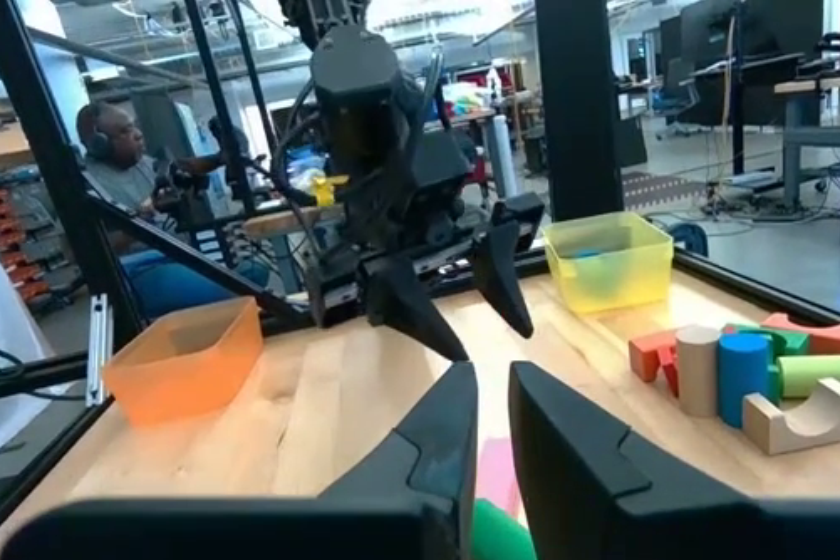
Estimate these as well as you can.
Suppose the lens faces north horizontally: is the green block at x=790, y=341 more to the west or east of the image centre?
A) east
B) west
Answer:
A)
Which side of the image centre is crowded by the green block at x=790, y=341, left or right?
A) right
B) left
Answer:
A)
